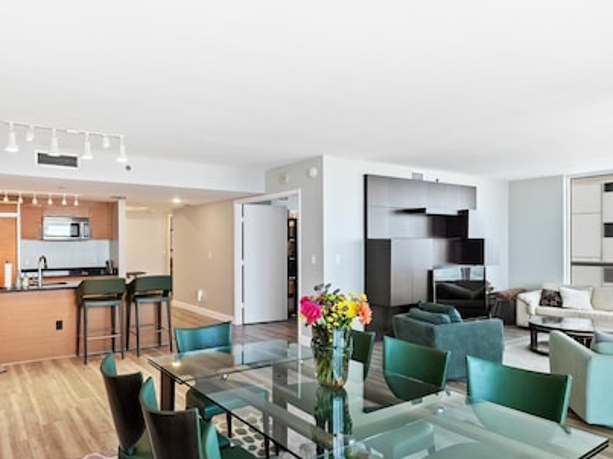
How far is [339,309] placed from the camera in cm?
238

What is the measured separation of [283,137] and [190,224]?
5.00 meters

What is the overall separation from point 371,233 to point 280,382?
4524 mm

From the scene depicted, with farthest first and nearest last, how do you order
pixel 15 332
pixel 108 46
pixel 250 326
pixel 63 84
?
pixel 250 326, pixel 15 332, pixel 63 84, pixel 108 46

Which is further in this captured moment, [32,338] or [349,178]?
[349,178]

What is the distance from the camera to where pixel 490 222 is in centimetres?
898

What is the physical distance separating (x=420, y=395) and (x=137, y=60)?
2621 millimetres

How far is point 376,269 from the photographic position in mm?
6761

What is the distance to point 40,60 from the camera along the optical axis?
2921mm

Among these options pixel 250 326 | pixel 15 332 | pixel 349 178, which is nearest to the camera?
pixel 15 332

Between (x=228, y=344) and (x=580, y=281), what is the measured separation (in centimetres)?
717

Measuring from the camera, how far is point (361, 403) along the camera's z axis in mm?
2269

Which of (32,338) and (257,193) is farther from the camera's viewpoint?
(257,193)

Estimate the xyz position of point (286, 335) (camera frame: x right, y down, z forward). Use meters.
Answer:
(-0.32, 1.65, 7.19)

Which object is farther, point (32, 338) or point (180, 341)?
point (32, 338)

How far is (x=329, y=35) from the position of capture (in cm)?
272

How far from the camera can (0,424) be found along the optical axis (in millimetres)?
3511

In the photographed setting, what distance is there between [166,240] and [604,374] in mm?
10044

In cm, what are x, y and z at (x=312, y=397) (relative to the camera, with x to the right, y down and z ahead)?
(3, 86, 237)

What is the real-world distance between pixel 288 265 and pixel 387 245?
2.70m

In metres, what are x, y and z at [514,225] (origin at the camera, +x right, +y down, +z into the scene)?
(3.96, -0.05, 9.26)

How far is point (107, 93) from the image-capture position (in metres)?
3.60

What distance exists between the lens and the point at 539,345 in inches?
254
